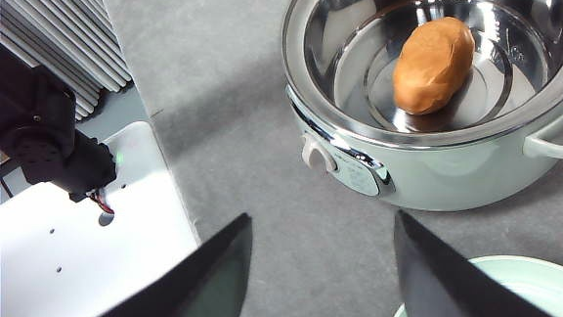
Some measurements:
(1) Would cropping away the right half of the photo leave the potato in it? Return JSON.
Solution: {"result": "no"}
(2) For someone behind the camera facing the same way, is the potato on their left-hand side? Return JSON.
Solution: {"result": "no"}
